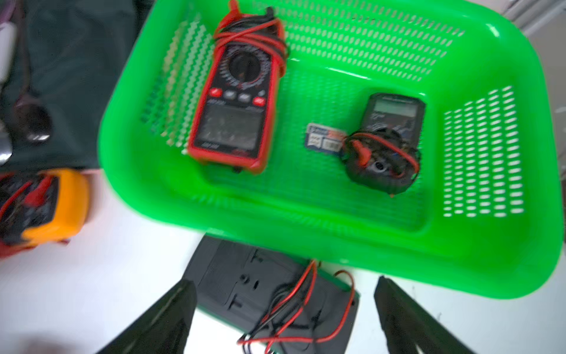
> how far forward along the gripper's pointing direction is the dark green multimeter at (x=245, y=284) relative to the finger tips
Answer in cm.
About 6.7 centimeters.
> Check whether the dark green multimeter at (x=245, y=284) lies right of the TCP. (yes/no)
No.
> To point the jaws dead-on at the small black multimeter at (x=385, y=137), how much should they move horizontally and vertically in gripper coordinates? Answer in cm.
Right by 10.6 centimeters, up by 2.7 centimeters.
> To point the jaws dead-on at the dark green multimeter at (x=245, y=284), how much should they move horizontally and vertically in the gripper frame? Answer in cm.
Left by 3.9 centimeters, down by 8.9 centimeters.
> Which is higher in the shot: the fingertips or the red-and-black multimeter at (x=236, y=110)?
The red-and-black multimeter at (x=236, y=110).
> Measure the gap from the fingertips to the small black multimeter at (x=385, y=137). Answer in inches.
About 7.1 inches.
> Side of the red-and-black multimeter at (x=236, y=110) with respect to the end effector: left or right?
Left.
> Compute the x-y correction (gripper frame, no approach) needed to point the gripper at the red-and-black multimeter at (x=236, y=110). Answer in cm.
Left by 5.1 centimeters, up by 5.2 centimeters.
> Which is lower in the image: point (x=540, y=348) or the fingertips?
Point (x=540, y=348).
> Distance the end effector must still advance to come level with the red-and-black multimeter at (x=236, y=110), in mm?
About 147 millimeters.
